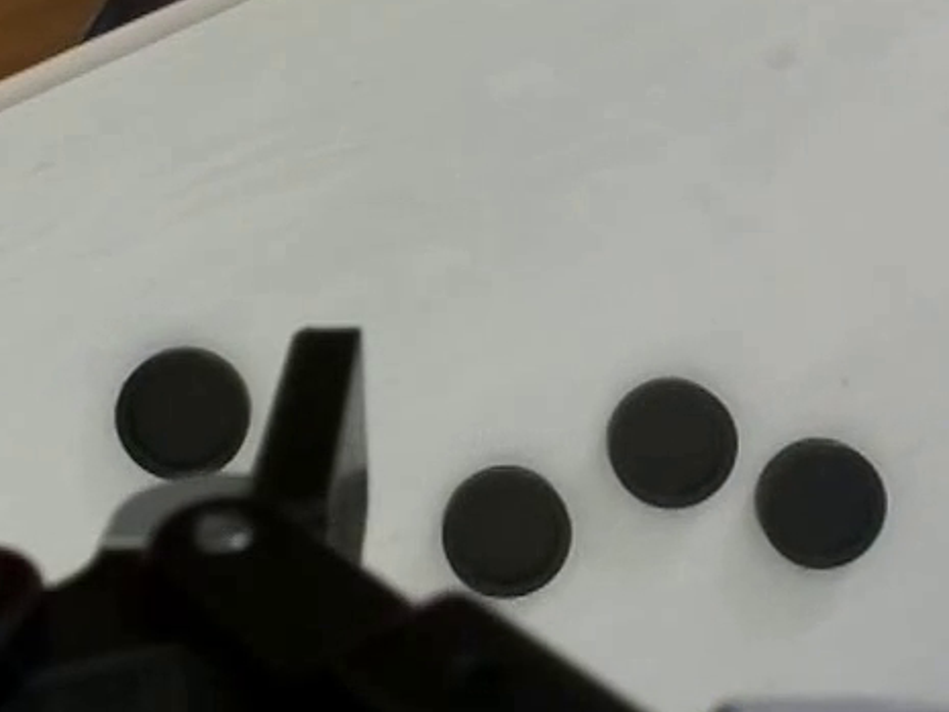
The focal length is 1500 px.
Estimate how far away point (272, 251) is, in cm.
35.5
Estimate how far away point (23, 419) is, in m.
0.355
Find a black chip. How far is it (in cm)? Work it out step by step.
Position in the image: (821, 502)
Edge pixels: (773, 456), (867, 550)
Size in pixels = sqrt((867 - 773)^2 + (550 - 456)^2) = 133 px
Real size: about 3.2 cm
Distance = focal length * real size / size in pixels = 1500 * 3.2 / 133 = 36.1 cm
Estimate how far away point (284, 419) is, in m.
0.135
